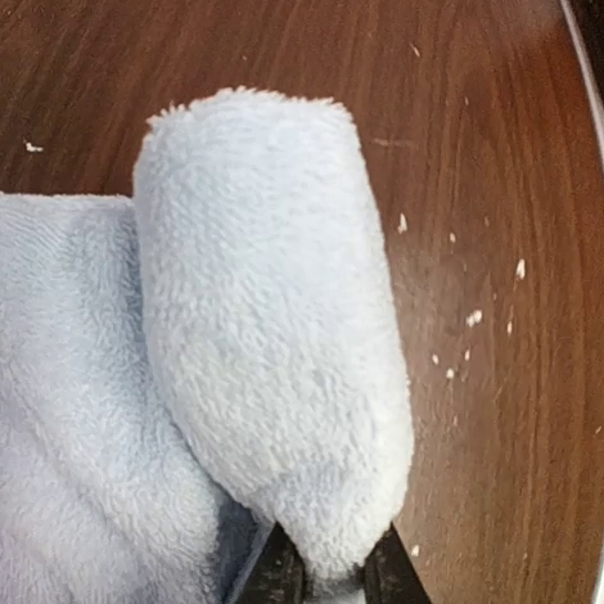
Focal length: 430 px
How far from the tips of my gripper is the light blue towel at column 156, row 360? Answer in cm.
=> Around 5.7 centimetres to the light blue towel at column 156, row 360.
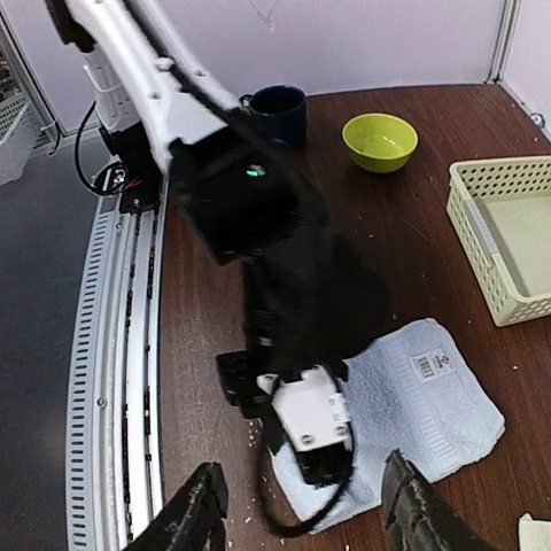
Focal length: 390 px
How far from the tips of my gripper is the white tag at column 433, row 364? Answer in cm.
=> Around 34.3 centimetres to the white tag at column 433, row 364.
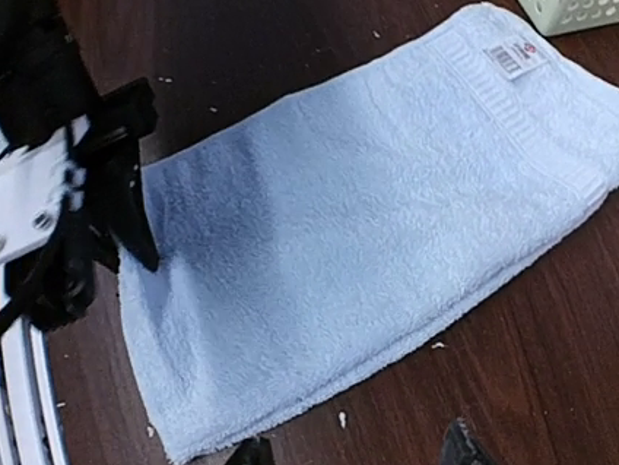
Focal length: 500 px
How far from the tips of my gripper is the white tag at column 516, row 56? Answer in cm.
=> Around 29.9 centimetres to the white tag at column 516, row 56.
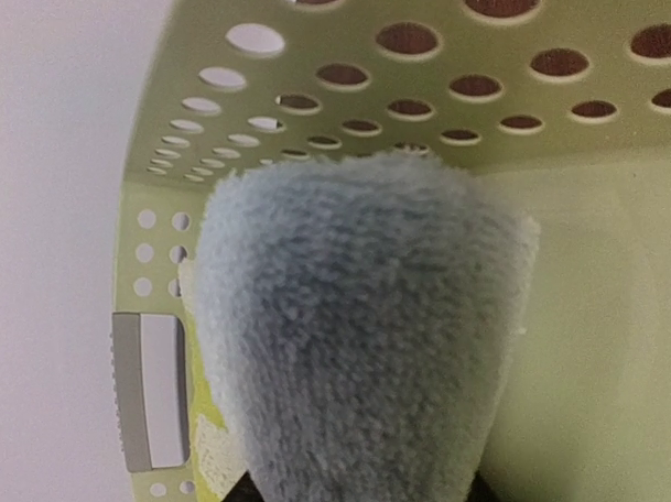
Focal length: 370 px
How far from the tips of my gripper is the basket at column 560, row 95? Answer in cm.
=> Around 9.7 centimetres to the basket at column 560, row 95.
